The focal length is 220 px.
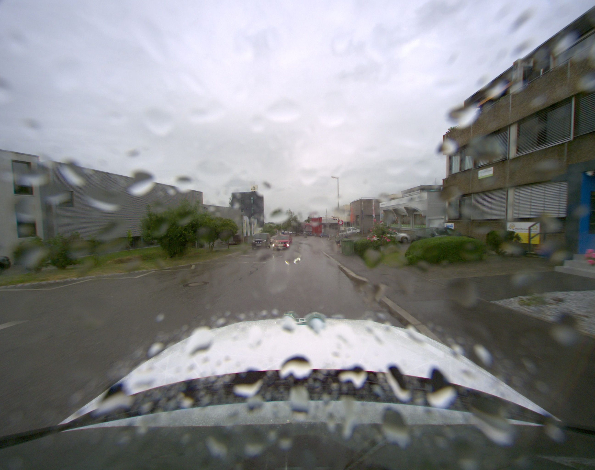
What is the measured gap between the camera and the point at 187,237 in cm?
1361

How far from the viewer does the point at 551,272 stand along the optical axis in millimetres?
6170

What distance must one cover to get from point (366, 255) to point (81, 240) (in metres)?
15.0

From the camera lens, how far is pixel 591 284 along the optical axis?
16.6 ft

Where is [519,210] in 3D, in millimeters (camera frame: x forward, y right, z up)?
(11310, 11076, 1181)

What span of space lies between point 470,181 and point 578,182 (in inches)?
349

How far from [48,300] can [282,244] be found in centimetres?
1777

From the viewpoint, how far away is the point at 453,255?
8.98 m

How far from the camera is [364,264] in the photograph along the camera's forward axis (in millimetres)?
9803

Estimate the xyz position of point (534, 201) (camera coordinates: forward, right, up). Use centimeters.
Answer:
(1058, 1107, 149)

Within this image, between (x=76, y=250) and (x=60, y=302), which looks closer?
(x=60, y=302)

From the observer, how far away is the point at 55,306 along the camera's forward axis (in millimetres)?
5159

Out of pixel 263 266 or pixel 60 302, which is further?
pixel 263 266

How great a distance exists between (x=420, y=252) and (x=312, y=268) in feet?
14.9

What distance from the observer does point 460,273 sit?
22.8 ft

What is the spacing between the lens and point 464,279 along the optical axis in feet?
20.3

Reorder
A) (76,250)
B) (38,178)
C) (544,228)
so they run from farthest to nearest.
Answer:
1. (38,178)
2. (76,250)
3. (544,228)

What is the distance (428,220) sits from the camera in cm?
2520

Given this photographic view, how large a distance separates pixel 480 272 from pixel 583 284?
197cm

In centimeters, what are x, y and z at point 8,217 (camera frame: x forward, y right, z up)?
(1722, -2270, 123)

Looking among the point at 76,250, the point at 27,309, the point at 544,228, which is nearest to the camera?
the point at 27,309

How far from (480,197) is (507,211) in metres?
2.00

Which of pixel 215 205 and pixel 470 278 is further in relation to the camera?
pixel 215 205
